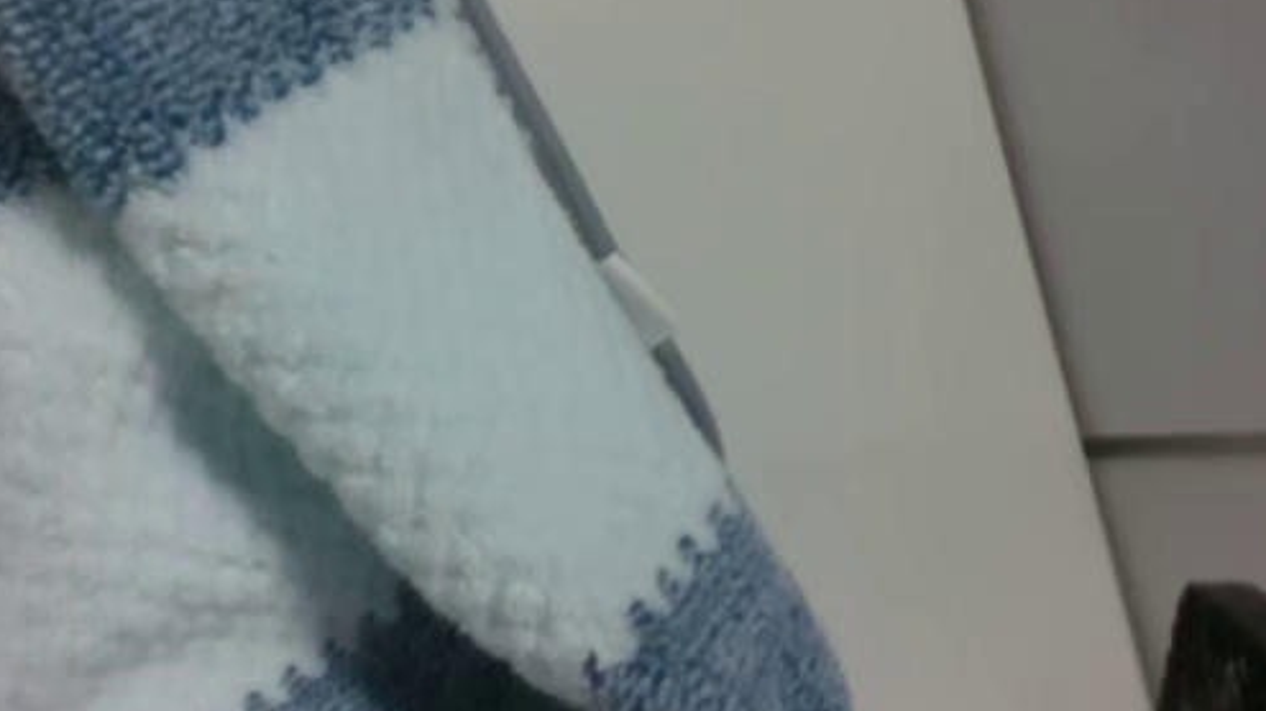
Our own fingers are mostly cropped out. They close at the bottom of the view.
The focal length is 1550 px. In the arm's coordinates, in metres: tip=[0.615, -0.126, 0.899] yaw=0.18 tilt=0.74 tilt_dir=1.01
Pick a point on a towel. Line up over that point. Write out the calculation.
Towel: pixel (162, 328)
Going straight down, the gripper lands at: (44, 608)
Offset right in the picture ≈ 0.011 m
Offset up in the picture ≈ 0.041 m
Picture right, in the arm's axes = (cos(yaw), sin(yaw)) = (cos(0.18), sin(0.18)) = (0.984, 0.179)
Picture up, in the arm's axes = (-sin(yaw), cos(yaw)) = (-0.179, 0.984)
Move = offset right · picture right + offset up · picture up = 0.011 · (0.984, 0.179) + 0.041 · (-0.179, 0.984) = (0.003, 0.042) m
New position = tip + move = (0.615, -0.126) + (0.003, 0.042) = (0.618, -0.084) m
Length of the move = √(0.003² + 0.042²) = 0.042 m
Lined up before the move (within 0.02 m)? 0.042 ≥ 0.02, so no
